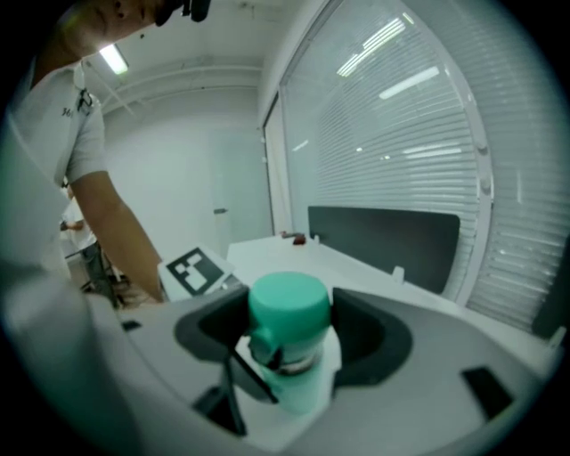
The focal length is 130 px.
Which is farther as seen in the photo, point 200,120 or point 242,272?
point 200,120

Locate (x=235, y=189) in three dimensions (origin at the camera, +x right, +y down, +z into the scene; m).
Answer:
(-0.824, -0.569, 2.013)

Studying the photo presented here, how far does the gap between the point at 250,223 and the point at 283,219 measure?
22.05 inches

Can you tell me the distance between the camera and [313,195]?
0.913m

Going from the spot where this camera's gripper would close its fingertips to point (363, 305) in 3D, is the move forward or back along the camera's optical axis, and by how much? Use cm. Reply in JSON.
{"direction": "back", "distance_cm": 5.0}

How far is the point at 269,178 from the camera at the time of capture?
2.133m

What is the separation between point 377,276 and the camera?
0.435m

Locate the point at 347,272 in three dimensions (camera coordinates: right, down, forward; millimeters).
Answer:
(247, 193, 505)

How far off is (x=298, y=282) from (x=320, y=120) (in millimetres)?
930

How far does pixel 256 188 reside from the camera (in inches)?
82.87

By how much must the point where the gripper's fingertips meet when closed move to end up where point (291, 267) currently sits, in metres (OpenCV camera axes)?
(0.027, 0.146, 0.498)

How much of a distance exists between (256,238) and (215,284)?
2096mm

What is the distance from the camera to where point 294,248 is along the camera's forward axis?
2.779ft

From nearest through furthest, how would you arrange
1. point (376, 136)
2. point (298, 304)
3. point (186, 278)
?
1. point (298, 304)
2. point (186, 278)
3. point (376, 136)

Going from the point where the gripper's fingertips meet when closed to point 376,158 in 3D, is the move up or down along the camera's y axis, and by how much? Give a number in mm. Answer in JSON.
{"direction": "up", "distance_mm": 316}

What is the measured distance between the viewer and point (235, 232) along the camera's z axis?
207.9 centimetres

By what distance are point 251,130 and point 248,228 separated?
1691 mm

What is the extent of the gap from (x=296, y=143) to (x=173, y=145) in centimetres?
216.0

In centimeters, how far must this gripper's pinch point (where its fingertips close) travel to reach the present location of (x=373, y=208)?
48.7

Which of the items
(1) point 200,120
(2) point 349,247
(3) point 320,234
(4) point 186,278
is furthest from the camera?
(1) point 200,120

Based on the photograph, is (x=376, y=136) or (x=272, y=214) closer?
(x=376, y=136)

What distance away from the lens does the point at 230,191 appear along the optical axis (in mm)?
1994

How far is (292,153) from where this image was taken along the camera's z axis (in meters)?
1.111

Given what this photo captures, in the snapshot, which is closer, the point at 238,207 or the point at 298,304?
the point at 298,304

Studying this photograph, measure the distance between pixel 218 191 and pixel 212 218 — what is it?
1.425 feet

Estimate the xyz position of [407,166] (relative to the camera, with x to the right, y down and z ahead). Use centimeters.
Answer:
(39.7, -19.2, 33.4)

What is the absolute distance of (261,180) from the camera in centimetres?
211.1
